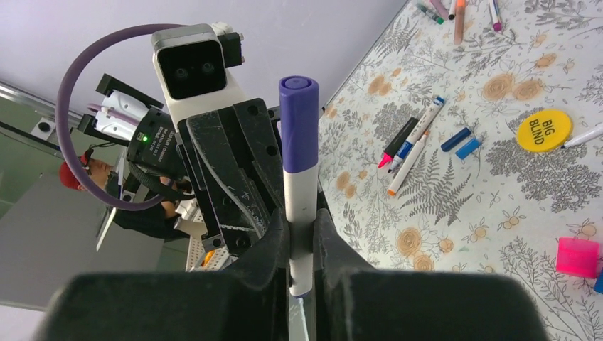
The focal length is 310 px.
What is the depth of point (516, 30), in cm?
41.5
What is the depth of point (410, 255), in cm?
41.1
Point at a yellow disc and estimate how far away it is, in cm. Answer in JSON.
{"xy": [545, 129], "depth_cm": 32.7}
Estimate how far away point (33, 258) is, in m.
1.895
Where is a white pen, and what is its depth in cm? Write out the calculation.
Location: (413, 155)
Opposite edges: (390, 194), (428, 130)
Size in pixels = √((428 - 390)² + (194 - 130)²) = 74 px
Actual size ≈ 11.4 cm
Depth = focal length · actual size / size in pixels = 310 · 11.4 / 74 = 47.8 cm
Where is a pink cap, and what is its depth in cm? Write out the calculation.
Location: (579, 250)
Opposite edges: (575, 276), (579, 240)
Size in pixels = √((579 - 575)² + (276 - 240)²) = 36 px
Actual size ≈ 3.0 cm
Depth = focal length · actual size / size in pixels = 310 · 3.0 / 36 = 25.8 cm
